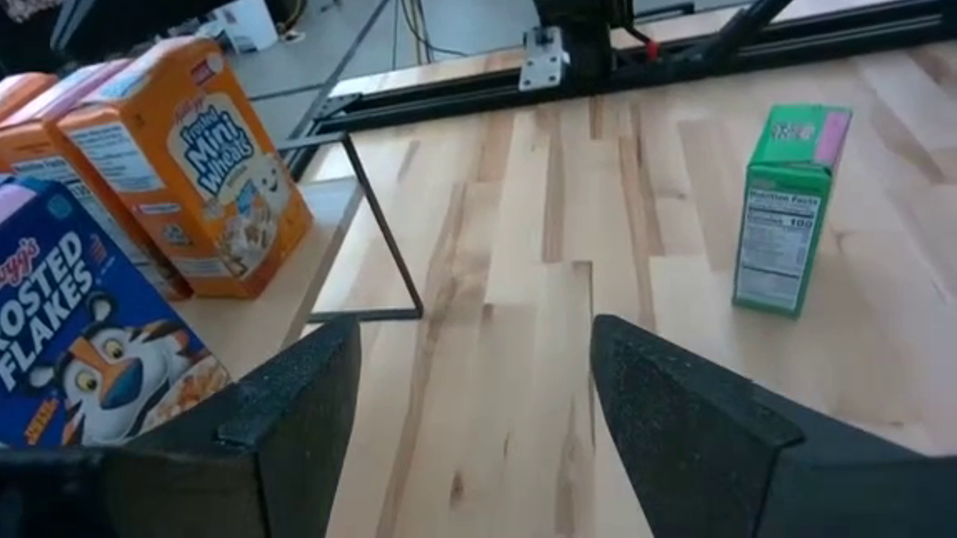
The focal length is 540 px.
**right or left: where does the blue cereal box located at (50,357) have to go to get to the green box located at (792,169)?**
right

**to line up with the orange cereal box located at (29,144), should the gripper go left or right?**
left

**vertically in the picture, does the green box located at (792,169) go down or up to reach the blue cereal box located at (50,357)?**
down

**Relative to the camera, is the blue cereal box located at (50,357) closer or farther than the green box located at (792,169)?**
closer

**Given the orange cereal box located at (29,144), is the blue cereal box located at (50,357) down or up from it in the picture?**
down

